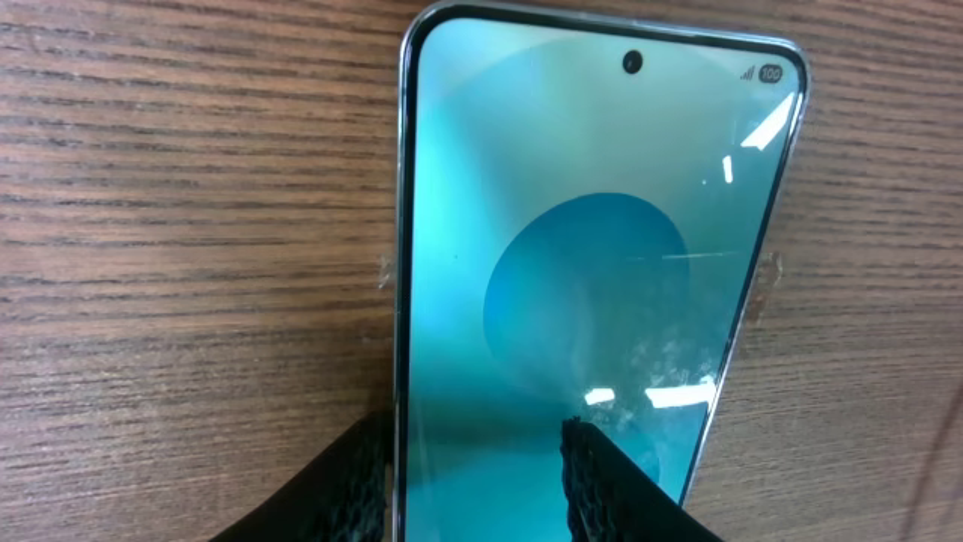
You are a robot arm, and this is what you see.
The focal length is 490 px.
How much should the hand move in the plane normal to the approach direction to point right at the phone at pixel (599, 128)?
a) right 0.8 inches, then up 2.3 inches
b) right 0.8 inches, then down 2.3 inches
a
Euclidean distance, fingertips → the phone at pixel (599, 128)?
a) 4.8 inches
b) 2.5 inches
b
